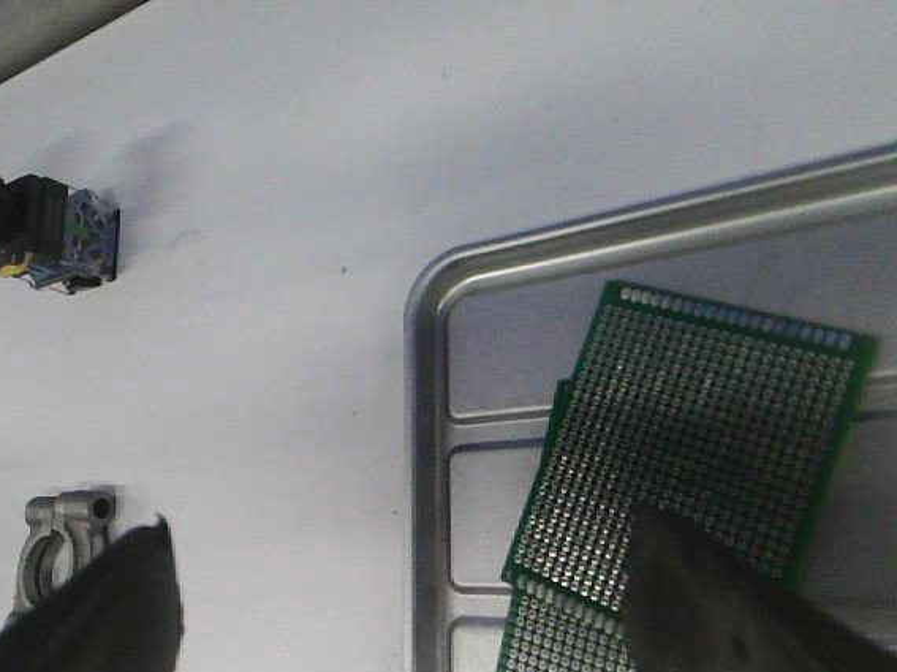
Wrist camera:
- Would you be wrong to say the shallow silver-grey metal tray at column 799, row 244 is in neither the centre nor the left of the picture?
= no
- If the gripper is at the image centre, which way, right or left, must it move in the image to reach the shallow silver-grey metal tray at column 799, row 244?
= right
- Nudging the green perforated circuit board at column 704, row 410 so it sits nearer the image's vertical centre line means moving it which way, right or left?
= left
